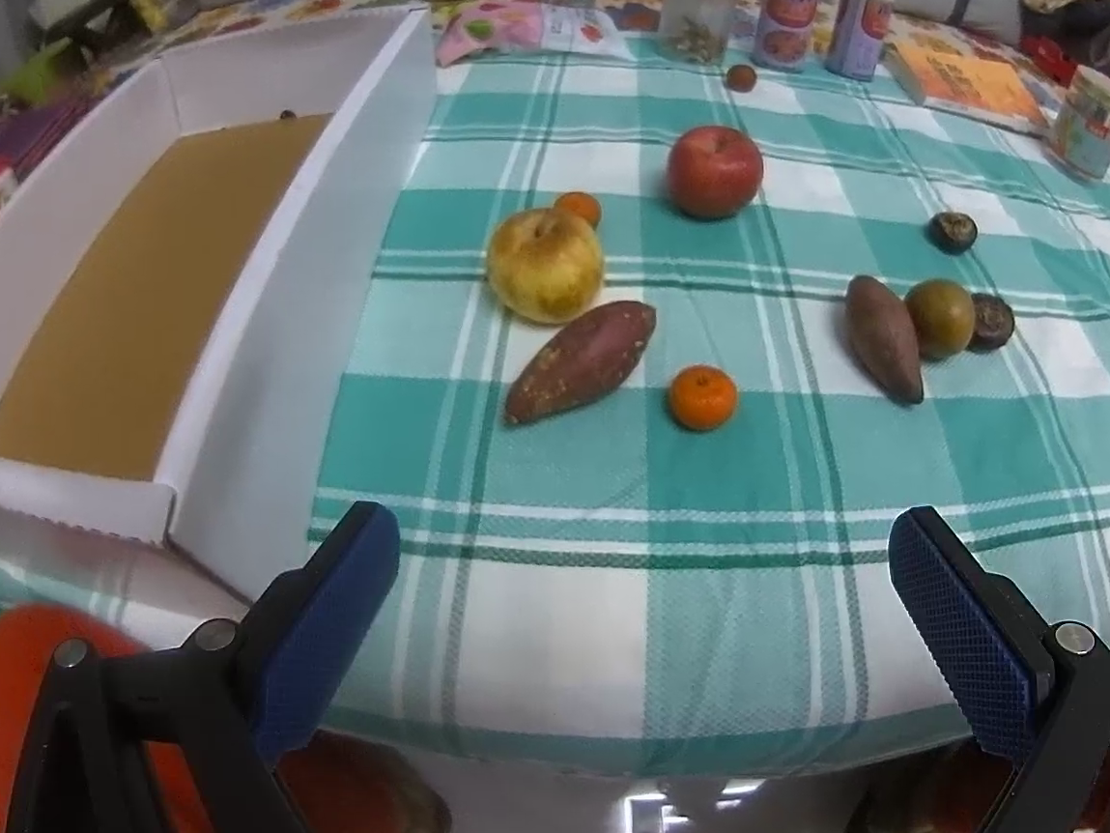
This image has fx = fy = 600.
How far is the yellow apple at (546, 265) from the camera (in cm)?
32.5
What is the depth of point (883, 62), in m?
0.712
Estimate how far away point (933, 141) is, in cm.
56.1
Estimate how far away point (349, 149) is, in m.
0.297
